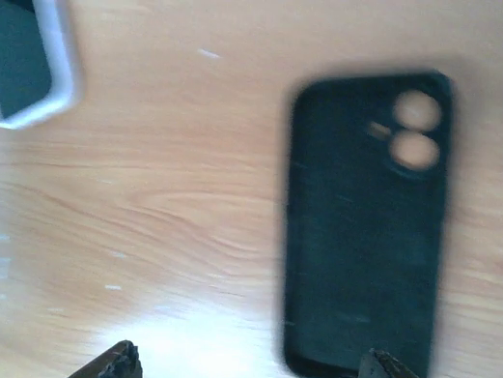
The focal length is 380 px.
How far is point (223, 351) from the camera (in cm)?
22.8
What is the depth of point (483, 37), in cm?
16.1
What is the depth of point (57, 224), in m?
0.270
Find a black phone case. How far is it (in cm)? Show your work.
Location: (366, 215)
Edges: (286, 223), (441, 233)
Span in the image = √((441 - 286)² + (233 - 223)²) = 155 px
Physical span ≈ 7.5 cm
Distance from the camera = focal length × physical span / span in the image = 380 × 7.5 / 155 = 18.4 cm
